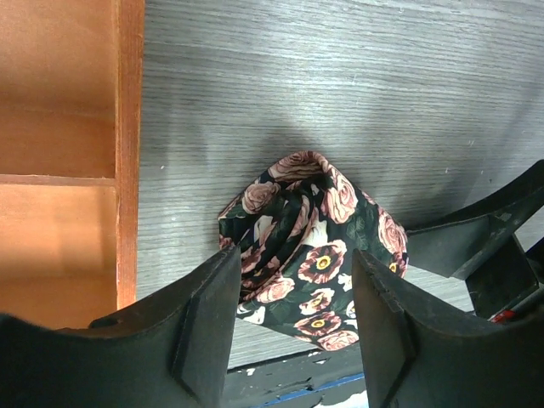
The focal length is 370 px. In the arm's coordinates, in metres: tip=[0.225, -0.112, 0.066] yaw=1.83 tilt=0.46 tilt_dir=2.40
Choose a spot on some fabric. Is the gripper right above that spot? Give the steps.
Fabric: pixel (302, 217)
Where the gripper would land: (259, 190)
Error right in the picture: about 0.010 m
Error up in the picture: about 0.003 m
Picture right, in the arm's axes = (cos(yaw), sin(yaw)) = (cos(1.83), sin(1.83)) = (-0.256, 0.967)
Picture up, in the arm's axes = (-sin(yaw), cos(yaw)) = (-0.967, -0.256)
Move = error right * picture right + error up * picture up = 0.010 * (-0.256, 0.967) + 0.003 * (-0.967, -0.256) = (-0.005, 0.009) m
New position = tip + move = (0.225, -0.112) + (-0.005, 0.009) = (0.220, -0.103) m
Distance to move = sqrt((-0.005)^2 + 0.009^2) = 0.010 m
Lined up (within 0.02 m)? 0.010 < 0.02, so yes
